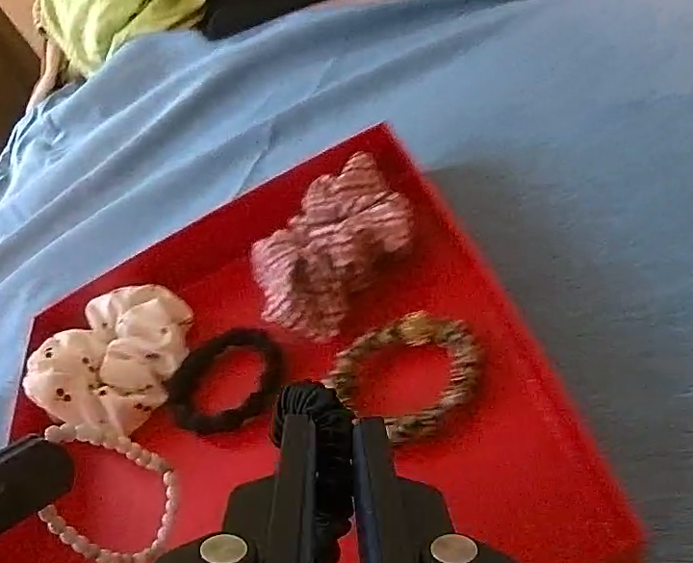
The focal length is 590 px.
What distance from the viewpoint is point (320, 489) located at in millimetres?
119

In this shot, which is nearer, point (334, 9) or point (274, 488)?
point (274, 488)

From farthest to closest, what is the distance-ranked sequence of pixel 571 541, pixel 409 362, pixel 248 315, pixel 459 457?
pixel 248 315 > pixel 409 362 > pixel 459 457 > pixel 571 541

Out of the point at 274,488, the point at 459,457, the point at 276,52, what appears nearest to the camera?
the point at 274,488

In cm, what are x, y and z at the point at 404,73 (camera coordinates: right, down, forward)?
(4.2, -14.6, 39.8)

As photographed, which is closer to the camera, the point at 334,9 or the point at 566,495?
the point at 566,495

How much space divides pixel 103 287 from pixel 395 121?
0.675 feet

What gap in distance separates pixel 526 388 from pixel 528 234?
0.267ft

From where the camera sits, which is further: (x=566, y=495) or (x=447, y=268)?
(x=447, y=268)

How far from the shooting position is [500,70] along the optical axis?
35.6 cm

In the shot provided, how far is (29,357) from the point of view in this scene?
0.970 feet

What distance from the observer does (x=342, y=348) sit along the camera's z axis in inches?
9.78

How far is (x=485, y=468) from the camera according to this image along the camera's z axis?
187mm

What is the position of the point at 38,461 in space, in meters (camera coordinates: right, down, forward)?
(-0.090, 0.053, 0.151)

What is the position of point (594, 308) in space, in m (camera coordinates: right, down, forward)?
(0.096, 0.010, 0.213)

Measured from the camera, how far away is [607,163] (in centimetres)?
25.9

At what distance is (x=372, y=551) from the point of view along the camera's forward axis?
0.277 ft

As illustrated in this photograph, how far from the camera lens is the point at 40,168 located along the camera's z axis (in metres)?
0.594

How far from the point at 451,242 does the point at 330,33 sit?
290mm

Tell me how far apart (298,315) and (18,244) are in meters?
0.351

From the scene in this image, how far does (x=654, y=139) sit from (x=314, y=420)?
0.223 m

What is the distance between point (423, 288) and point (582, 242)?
2.84 inches

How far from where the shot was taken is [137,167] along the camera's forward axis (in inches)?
18.23
